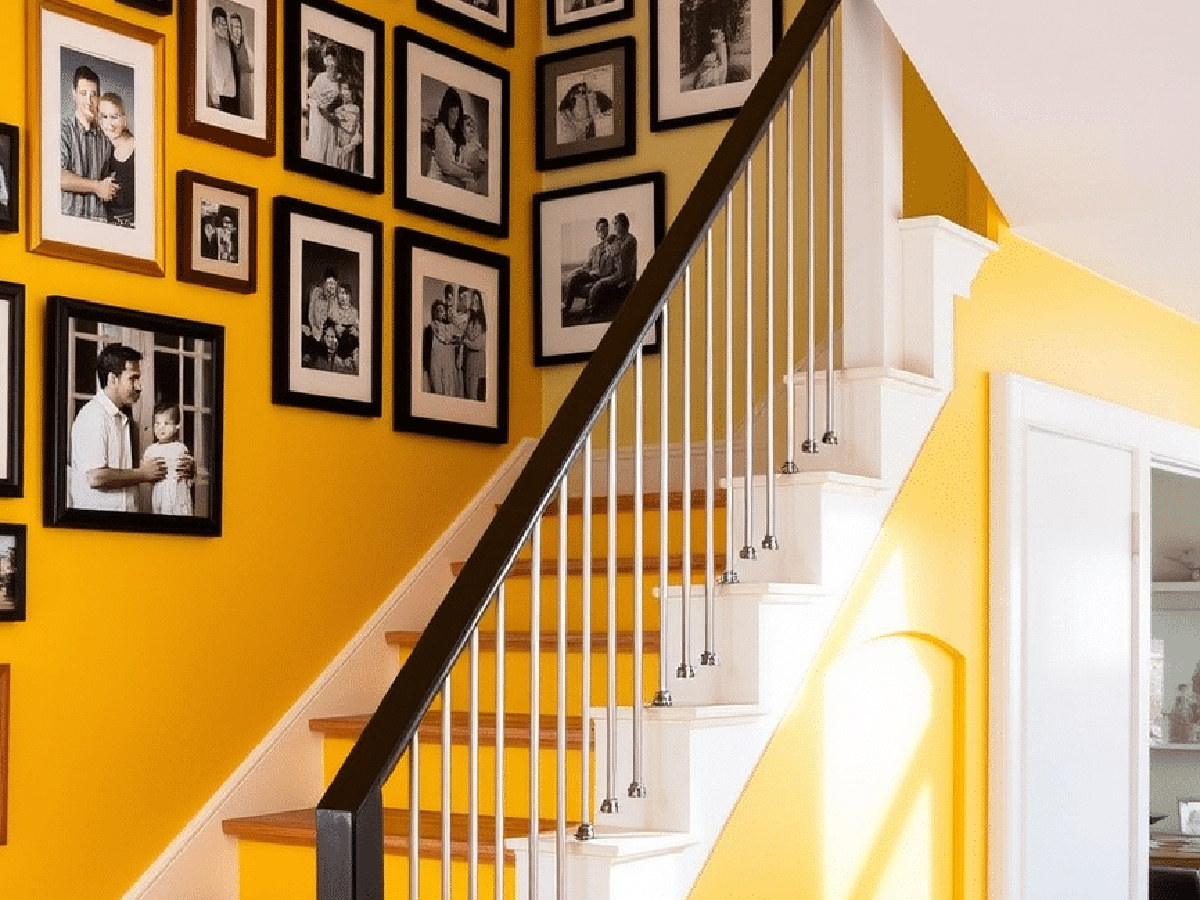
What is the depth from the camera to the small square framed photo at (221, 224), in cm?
398.0
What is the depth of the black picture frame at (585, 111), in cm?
503.1
